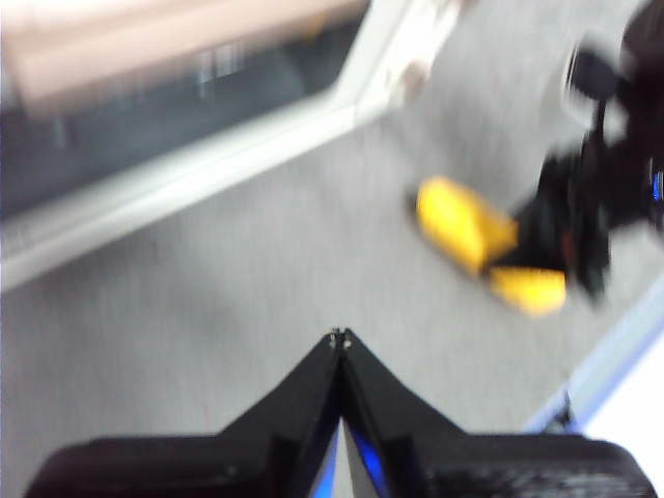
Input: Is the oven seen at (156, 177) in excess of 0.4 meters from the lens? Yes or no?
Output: No
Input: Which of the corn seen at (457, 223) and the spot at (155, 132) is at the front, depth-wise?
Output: The spot at (155, 132)
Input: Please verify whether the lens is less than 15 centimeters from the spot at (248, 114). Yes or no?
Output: No
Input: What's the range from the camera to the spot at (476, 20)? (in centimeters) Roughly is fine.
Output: Roughly 52 centimeters
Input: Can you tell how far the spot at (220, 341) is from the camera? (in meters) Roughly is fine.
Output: Roughly 0.31 meters
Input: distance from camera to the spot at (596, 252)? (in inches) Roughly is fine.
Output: Roughly 12 inches
